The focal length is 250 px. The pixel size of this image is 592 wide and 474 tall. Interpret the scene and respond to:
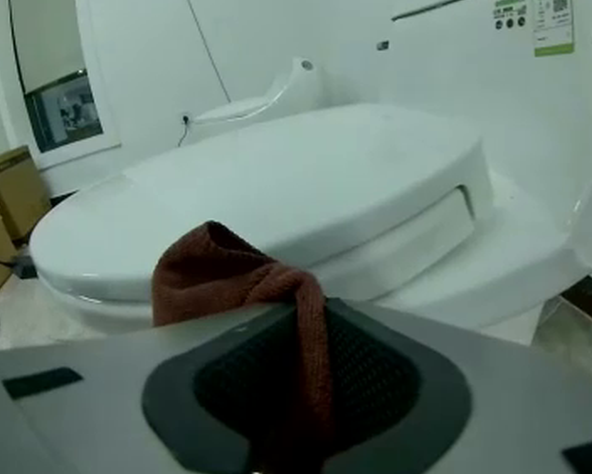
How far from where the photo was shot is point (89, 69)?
1.284 metres

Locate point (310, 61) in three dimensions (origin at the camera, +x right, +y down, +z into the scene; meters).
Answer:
(0.052, -0.753, 0.924)

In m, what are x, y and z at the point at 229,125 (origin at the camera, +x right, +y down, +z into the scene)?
(-0.288, -0.457, 0.983)

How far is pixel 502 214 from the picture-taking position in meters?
0.186

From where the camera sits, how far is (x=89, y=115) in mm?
1478

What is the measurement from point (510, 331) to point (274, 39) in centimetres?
195.9

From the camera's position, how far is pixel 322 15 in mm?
1069

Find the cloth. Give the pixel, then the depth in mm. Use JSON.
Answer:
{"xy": [227, 269], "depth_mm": 123}

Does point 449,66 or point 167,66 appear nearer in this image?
point 449,66

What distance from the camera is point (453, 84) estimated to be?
0.252m

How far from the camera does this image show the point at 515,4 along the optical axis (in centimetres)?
12.8

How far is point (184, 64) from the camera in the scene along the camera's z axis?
1.425 metres

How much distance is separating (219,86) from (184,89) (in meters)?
0.255

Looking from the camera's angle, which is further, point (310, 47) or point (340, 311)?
point (310, 47)

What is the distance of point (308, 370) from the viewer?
0.367ft

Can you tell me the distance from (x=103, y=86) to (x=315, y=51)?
152.9 cm

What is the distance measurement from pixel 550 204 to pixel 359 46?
1110 millimetres

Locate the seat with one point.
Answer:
[285, 187]
